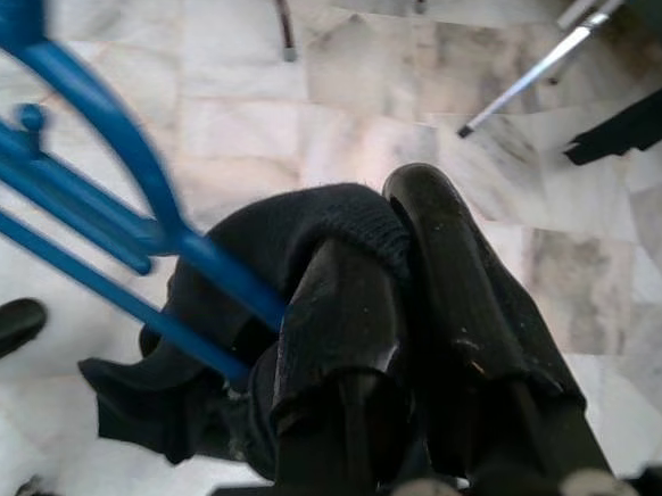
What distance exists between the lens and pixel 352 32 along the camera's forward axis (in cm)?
112.0

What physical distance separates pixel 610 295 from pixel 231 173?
0.95m

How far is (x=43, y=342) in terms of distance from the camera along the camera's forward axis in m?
0.73

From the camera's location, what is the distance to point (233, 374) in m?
0.17

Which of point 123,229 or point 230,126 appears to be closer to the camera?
point 123,229

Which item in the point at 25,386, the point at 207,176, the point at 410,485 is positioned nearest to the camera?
the point at 410,485

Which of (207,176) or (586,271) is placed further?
(586,271)

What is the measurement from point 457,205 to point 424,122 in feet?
3.56

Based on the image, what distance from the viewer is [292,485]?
66 mm

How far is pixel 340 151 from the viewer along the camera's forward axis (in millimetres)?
1005

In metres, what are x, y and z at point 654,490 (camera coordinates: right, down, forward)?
(0.047, 0.035, 0.066)

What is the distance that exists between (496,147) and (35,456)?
1.13 m

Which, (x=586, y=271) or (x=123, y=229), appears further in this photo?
(x=586, y=271)

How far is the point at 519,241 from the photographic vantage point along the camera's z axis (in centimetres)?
107.9

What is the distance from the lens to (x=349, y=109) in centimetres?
104.6

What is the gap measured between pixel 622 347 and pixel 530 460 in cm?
122.6

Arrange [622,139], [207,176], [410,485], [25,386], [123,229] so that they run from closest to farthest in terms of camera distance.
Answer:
1. [410,485]
2. [123,229]
3. [25,386]
4. [207,176]
5. [622,139]

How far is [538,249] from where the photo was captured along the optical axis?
109.1cm

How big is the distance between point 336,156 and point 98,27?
0.55 m

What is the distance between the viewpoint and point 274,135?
0.97 m

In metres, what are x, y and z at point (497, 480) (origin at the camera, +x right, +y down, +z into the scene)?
(0.025, 0.035, 0.069)

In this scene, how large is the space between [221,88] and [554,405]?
1.00m

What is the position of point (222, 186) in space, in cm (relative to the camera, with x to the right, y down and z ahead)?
(-21.3, -12.3, 90.7)
